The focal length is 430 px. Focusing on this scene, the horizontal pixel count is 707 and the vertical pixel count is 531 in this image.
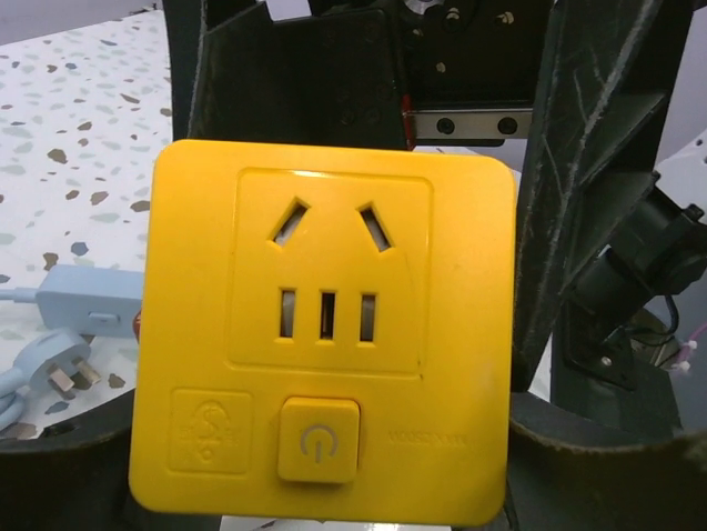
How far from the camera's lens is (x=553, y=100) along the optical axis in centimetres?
7.5

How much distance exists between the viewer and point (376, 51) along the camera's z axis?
0.126m

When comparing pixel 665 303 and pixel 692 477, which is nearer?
pixel 692 477

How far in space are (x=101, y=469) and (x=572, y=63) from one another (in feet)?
0.327

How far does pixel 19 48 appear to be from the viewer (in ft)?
1.716

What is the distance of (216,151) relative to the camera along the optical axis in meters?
0.074

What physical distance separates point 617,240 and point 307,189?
402 millimetres

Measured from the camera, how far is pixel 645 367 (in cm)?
42.1

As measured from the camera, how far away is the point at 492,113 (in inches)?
5.25

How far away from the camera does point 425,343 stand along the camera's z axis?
6.9cm

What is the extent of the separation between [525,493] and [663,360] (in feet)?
1.581

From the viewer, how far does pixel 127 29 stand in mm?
635

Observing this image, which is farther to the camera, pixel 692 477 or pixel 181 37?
pixel 181 37

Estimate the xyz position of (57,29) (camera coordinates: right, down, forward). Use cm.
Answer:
(-40.1, -31.9, 58.9)

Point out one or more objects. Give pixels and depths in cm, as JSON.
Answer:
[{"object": "plug", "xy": [52, 377], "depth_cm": 24.4}]

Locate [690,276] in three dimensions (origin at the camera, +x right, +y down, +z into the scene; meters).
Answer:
(0.292, 0.009, 0.365)

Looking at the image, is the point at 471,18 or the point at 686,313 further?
the point at 686,313

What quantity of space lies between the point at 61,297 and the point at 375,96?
0.243 metres
